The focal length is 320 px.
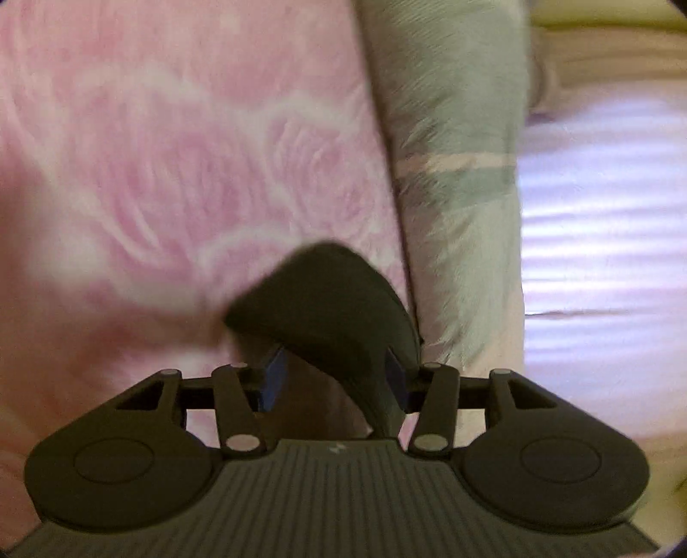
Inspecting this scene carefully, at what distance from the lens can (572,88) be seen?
1.00 meters

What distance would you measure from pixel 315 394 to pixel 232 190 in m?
0.17

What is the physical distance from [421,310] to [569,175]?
4.300 ft

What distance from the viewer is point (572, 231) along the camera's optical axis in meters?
1.21

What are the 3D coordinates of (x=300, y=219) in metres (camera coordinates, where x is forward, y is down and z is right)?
(0.259, -0.044, -0.030)

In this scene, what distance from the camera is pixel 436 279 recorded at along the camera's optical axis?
39.4 cm

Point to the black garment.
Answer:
[322, 309]

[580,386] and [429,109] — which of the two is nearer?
[429,109]

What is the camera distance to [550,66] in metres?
1.01

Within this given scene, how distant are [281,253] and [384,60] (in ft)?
1.02

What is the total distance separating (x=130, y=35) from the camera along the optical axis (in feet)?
0.41

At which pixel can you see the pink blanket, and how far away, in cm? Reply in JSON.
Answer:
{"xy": [171, 150], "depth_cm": 16.4}

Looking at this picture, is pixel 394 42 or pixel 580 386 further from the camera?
pixel 580 386

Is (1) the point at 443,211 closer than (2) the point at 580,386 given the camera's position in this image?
Yes

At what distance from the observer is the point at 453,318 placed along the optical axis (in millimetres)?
400

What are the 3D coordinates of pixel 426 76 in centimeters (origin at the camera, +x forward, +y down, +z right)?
(34.3, -25.0, 11.3)

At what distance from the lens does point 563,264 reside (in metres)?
1.28

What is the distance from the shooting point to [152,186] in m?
0.15

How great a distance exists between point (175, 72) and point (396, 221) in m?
0.31
